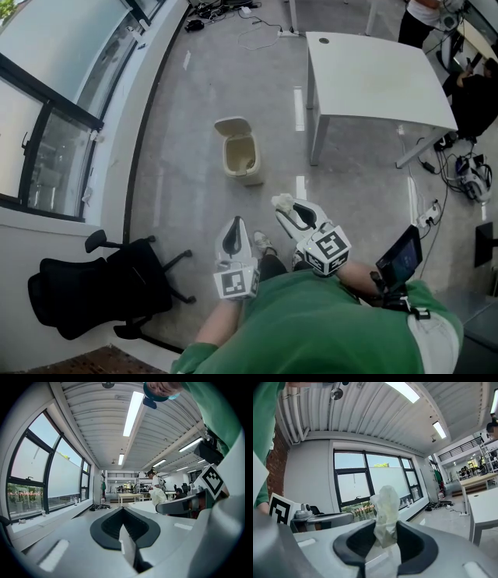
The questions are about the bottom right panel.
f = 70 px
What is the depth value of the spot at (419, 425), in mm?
about 1781 millimetres
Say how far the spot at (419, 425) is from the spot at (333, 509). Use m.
about 3.293 metres
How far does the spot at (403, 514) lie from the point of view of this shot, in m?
about 1.876 metres
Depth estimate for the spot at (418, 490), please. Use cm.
about 314.5 centimetres
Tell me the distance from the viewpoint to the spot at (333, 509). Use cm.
about 124.8 centimetres
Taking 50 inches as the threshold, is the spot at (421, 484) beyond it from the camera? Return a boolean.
true
